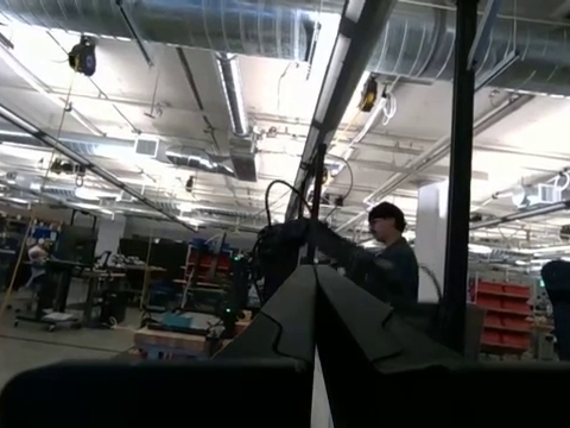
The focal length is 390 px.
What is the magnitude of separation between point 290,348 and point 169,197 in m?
5.34

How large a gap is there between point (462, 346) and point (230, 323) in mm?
1384

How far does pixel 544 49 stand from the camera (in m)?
1.88

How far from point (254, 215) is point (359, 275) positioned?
4568mm

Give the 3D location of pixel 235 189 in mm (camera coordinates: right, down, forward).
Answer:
(-668, -329, 5224)

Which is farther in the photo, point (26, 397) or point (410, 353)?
point (410, 353)

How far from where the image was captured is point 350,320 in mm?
72

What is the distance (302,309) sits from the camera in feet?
0.25

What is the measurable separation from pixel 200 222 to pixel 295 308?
16.886 ft

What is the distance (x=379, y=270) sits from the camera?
601 millimetres

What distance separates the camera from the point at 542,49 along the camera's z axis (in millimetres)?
1884

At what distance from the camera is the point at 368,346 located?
0.205ft

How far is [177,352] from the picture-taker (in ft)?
5.50

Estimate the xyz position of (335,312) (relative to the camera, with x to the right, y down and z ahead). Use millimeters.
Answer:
(10, 20, 78)

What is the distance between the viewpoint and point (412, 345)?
0.06 m

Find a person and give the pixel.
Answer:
[387,257]

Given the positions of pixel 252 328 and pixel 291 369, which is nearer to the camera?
pixel 291 369
